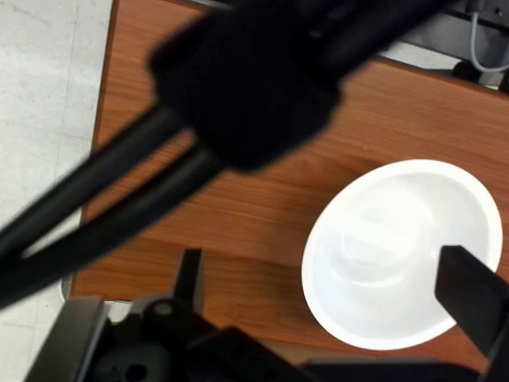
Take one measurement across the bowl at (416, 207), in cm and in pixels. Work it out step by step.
True span: about 21.0 cm
Edges: (335, 337), (463, 169)
Span in pixels = sqrt((463 - 335)^2 + (337 - 169)^2) = 211 px
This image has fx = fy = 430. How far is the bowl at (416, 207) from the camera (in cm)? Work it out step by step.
Depth = focal length * true span / span in pixels = 430 * 21.0 / 211 = 42.8 cm
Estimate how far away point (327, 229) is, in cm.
42.2
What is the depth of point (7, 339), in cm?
139.8
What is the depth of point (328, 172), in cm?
47.8
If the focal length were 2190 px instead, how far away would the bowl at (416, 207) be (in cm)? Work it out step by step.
Depth = focal length * true span / span in pixels = 2190 * 21.0 / 211 = 218.0 cm
